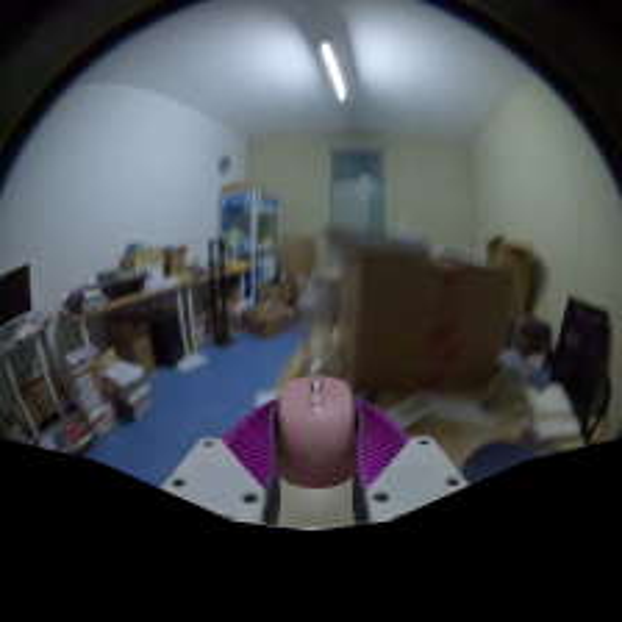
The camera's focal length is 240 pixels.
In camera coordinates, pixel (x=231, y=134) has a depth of 307 centimetres.
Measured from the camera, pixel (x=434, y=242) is 333 centimetres away.
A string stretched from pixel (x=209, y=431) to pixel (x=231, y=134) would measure 414 centimetres.
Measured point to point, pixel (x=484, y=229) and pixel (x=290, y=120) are 346 centimetres apart.
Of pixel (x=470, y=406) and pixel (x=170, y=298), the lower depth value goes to pixel (x=470, y=406).
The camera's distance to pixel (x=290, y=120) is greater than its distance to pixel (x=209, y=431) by 177 centimetres.
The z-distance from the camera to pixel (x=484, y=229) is 274 centimetres.
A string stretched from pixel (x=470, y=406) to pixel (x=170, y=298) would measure 286 centimetres.
